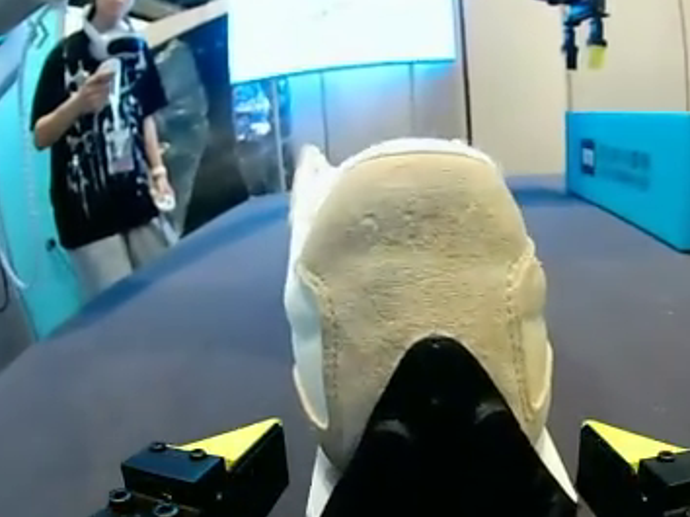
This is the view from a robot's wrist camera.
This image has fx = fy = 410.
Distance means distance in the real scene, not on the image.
Pixel <306, 451> and pixel <591, 309> are 0.205 m apart.
The direct distance between pixel <679, 389> and pixel <515, 153> works out to 1.977 m.
The range from the camera to pixel <591, 309> is 0.240 m.
